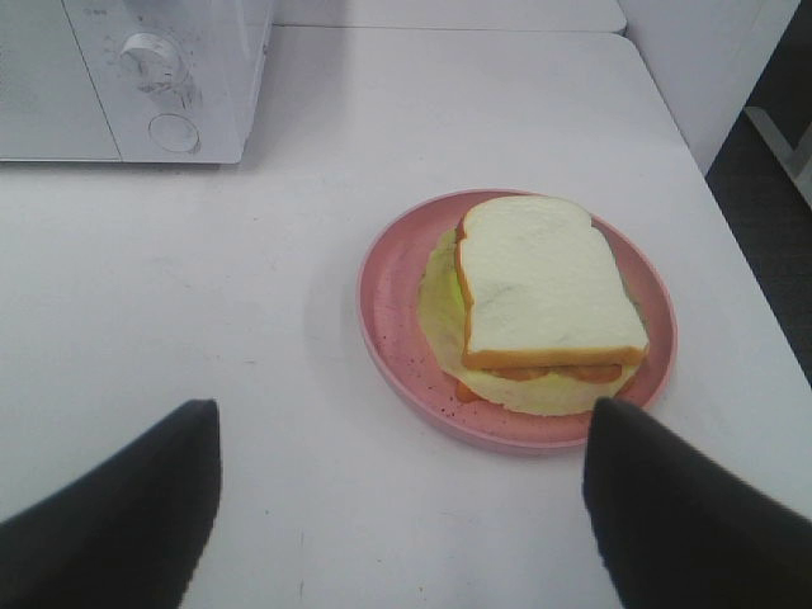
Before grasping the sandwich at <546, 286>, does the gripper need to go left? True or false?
false
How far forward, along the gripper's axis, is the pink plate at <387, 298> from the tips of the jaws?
approx. 31 cm
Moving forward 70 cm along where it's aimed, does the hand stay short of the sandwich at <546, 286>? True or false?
false
